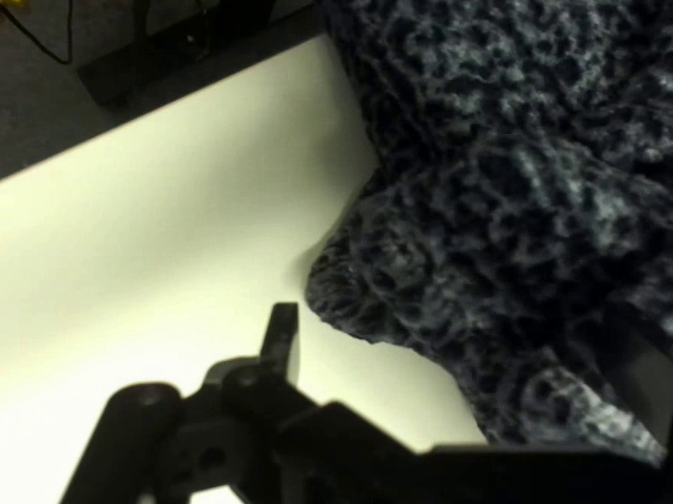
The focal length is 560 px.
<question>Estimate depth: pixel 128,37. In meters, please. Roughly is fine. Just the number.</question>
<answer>1.04</answer>
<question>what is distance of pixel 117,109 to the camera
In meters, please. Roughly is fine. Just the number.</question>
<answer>1.04</answer>
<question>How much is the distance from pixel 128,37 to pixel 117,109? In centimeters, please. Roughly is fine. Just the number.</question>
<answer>13</answer>
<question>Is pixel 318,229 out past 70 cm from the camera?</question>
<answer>no</answer>
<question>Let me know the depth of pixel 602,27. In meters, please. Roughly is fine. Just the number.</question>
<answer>0.24</answer>
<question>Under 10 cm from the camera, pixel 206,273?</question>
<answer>no</answer>
